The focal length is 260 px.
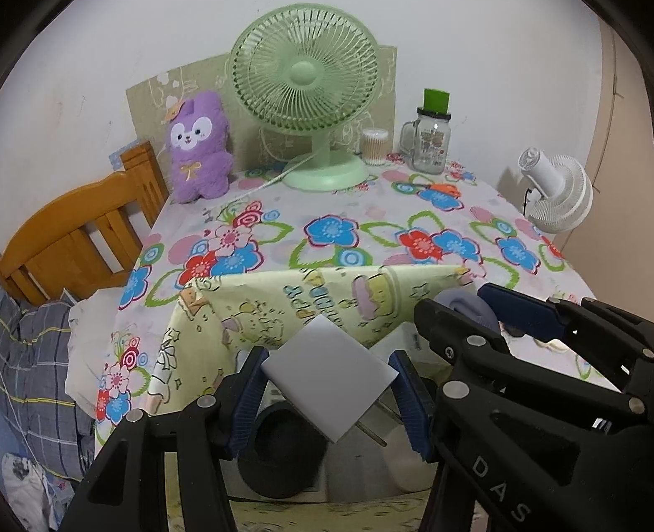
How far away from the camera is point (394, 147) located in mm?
587

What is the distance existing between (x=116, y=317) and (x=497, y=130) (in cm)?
99.9

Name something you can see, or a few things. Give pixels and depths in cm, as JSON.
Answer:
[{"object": "white plug adapter", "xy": [331, 376], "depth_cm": 9.3}, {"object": "open storage box", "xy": [308, 295], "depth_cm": 16.6}]

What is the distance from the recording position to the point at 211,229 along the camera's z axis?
378 millimetres

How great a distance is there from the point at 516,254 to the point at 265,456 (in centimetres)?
40.0

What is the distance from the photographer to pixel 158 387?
0.105 m

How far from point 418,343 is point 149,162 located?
58.5 cm

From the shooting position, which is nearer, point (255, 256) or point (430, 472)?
point (430, 472)

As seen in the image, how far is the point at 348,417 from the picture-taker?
0.082m

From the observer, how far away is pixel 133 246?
0.542 metres

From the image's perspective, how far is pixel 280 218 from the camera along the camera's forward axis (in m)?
0.387

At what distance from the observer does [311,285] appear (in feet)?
0.533

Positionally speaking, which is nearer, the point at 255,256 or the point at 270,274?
the point at 270,274

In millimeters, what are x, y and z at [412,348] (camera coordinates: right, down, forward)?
(53, 49, 145)

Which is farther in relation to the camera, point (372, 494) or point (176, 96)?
point (176, 96)

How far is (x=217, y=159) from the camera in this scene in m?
0.424

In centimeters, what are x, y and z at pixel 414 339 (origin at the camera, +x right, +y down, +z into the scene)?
(5.5, 4.5, 15.0)

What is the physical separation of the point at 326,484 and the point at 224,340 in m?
0.132
